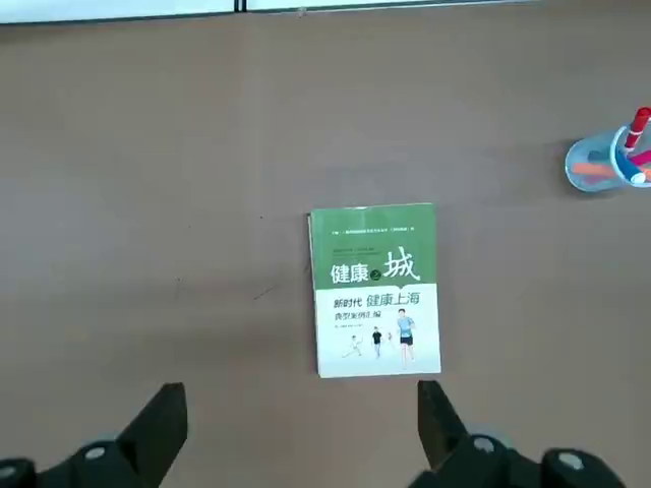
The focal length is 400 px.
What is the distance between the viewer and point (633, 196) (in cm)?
60.4

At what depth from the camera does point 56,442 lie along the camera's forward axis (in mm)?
593

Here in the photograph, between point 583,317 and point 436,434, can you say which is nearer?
point 436,434

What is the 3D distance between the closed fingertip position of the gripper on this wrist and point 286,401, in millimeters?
483

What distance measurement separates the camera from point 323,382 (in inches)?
23.63

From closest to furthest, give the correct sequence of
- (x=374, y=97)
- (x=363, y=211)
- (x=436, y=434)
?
(x=436, y=434) < (x=363, y=211) < (x=374, y=97)

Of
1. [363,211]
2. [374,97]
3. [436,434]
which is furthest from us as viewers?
[374,97]

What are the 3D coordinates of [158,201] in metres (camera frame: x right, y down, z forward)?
(-0.252, -0.066, 0.586)

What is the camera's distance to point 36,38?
0.574 m

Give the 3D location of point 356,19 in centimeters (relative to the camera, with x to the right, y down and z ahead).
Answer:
(4.4, -33.8, 58.5)

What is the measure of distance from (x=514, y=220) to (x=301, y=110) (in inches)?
14.30

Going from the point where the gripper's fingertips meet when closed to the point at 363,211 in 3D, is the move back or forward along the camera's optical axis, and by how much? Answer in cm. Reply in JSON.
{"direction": "forward", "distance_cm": 39.7}

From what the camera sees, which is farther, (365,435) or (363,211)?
(365,435)

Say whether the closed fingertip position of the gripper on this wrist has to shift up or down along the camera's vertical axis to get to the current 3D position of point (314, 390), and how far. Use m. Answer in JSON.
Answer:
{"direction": "down", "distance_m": 0.167}

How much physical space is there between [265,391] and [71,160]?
1.488 feet

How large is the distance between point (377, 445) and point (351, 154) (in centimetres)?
44.9

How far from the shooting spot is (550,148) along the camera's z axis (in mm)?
598

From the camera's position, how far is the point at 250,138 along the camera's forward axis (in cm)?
58.7

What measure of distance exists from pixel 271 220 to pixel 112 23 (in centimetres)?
37.2

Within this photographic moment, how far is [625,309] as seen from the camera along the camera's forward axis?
23.95 inches

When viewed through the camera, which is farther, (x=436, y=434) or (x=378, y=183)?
(x=378, y=183)

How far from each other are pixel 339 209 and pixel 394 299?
14.8cm

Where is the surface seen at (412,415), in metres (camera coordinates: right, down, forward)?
(0.132, 0.262, 0.605)

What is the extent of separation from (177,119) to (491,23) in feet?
1.620

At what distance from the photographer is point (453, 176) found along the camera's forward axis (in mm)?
596

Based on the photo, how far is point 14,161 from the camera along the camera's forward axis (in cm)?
57.9

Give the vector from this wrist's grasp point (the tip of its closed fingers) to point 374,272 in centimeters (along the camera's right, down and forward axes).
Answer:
(7.6, -1.6, 40.0)
